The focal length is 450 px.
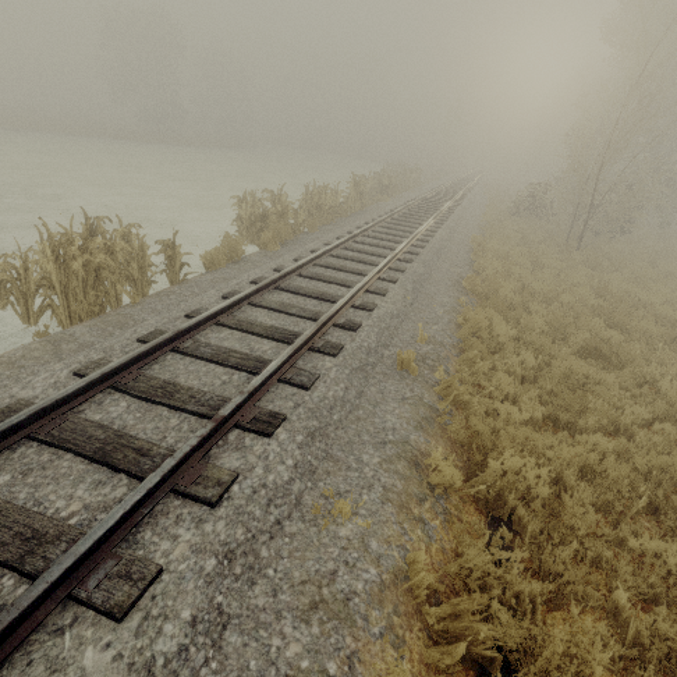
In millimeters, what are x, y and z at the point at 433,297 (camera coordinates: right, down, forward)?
(2157, -951, 9822)

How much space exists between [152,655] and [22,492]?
1821mm

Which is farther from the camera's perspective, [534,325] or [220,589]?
[534,325]

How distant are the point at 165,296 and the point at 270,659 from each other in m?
6.47

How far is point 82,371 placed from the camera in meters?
5.37

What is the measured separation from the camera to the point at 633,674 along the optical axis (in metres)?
3.62

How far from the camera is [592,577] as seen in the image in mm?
3922

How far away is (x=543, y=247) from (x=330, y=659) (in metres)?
16.7

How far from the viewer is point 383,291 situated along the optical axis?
359 inches

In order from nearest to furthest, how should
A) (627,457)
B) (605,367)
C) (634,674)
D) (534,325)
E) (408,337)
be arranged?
(634,674) < (627,457) < (408,337) < (605,367) < (534,325)

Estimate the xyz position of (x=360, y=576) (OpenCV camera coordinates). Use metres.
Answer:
(0.18, 1.84, 3.66)

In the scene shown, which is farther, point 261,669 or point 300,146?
point 300,146

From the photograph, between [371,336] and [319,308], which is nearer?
[371,336]

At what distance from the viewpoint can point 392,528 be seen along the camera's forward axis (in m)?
4.14

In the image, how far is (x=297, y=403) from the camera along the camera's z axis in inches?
211

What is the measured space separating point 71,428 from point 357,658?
324 cm

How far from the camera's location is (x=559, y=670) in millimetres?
3358

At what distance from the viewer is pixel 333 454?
15.9 feet

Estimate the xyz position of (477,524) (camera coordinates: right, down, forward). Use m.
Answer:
(1.51, 1.98, 4.91)

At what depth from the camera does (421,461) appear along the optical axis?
5047 millimetres

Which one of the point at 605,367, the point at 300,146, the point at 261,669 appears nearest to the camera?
the point at 261,669

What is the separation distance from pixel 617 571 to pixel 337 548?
2.95 metres

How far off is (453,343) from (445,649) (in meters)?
5.27
